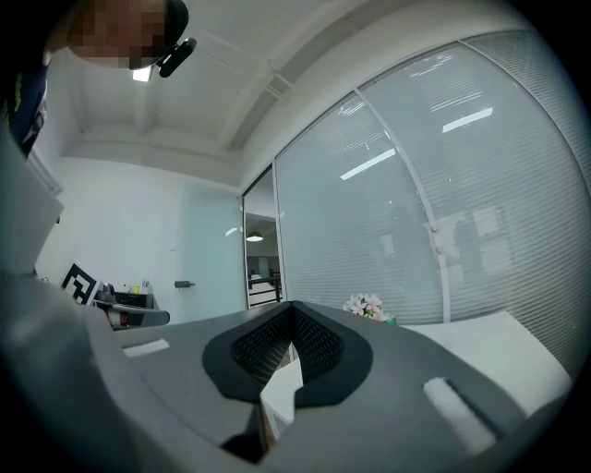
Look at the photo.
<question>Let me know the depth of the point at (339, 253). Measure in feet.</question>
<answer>3 feet</answer>
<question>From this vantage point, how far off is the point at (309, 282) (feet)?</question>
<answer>3 feet</answer>
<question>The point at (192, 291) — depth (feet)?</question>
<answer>4 feet</answer>
